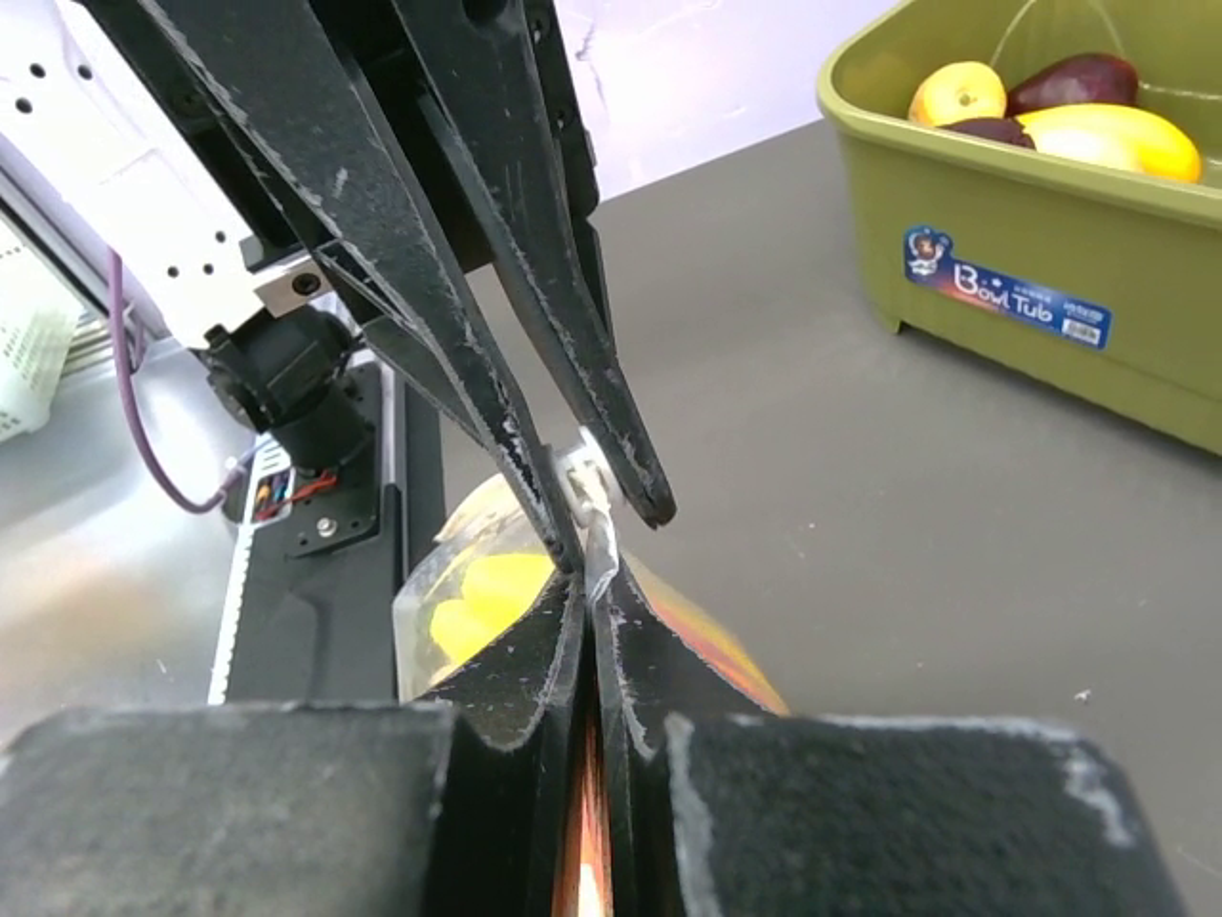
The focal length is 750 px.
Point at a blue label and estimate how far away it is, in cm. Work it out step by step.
Pixel: (1007, 287)
Edges: (904, 247), (1108, 334)
Size in pixels = √((1108 - 904)² + (334 - 247)²) = 222 px
Physical size ≈ 11.8 cm
Depth = focal length × physical size / size in pixels = 750 × 11.8 / 222 = 39.9 cm
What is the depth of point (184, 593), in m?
0.553
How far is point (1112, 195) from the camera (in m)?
0.310
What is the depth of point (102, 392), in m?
0.793
